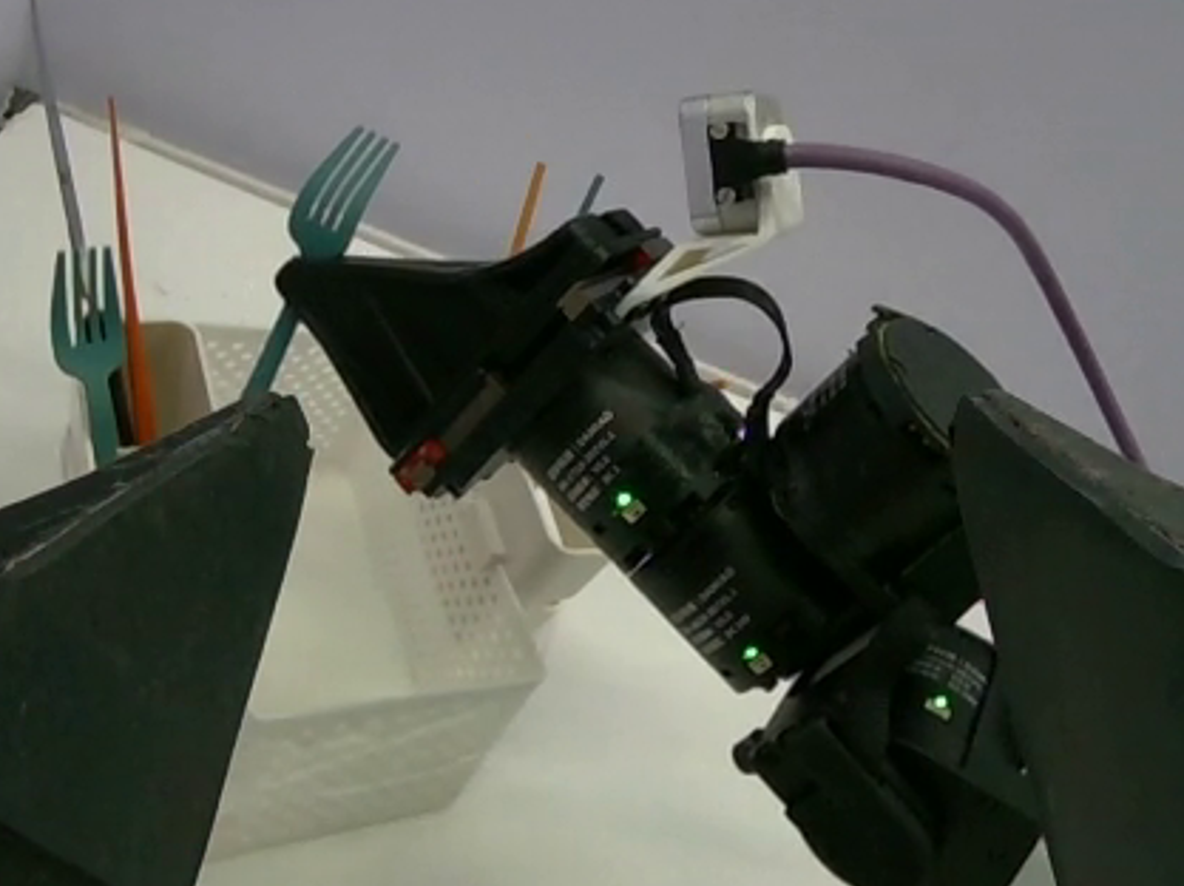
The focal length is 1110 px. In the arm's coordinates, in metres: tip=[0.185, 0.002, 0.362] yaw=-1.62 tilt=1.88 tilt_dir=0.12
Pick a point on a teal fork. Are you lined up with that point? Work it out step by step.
Teal fork: at (83, 291)
Going straight down, the gripper lands: below the image
Gap right in the image ≈ -0.119 m
Gap up in the image ≈ 0.181 m
Image right, in the arm's axes = (cos(yaw), sin(yaw)) = (cos(-1.62), sin(-1.62)) = (-0.049, -0.999)
Image up, in the arm's axes = (-sin(yaw), cos(yaw)) = (0.999, -0.049)
Move = gap right · image right + gap up · image up = -0.119 · (-0.049, -0.999) + 0.181 · (0.999, -0.049) = (0.187, 0.110) m
Goal = tip + move = (0.185, 0.002) + (0.187, 0.110) = (0.372, 0.112) m
Distance to move = √(0.187² + 0.110²) = 0.217 m
Lined up (within 0.02 m)? 0.217 ≥ 0.02, so no
